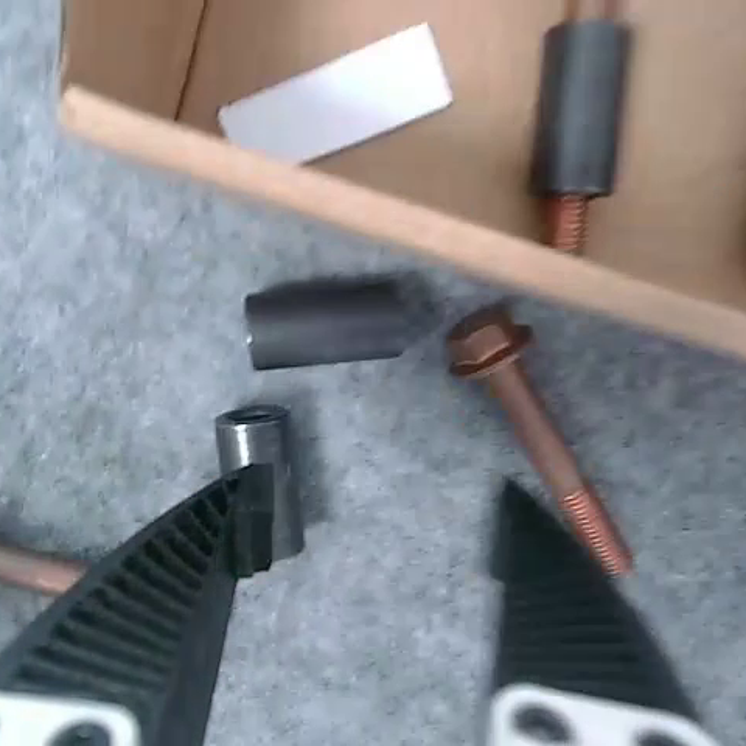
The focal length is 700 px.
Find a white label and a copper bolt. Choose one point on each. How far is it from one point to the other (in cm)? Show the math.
White label: at (341, 97), depth ≈ 15.7 cm
Copper bolt: at (541, 434), depth ≈ 16.4 cm
Gap across the image ≈ 8.9 cm
Depth gap = 16.4 − 15.7 = 0.7 cm
Distance = √(gap across the image² + depth gap²) = √(8.9² + 0.7²) = 8.9 cm
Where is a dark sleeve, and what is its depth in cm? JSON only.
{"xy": [258, 442], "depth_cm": 15.8}
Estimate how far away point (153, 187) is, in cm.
16.3
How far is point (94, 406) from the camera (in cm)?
17.1
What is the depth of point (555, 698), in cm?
7.6
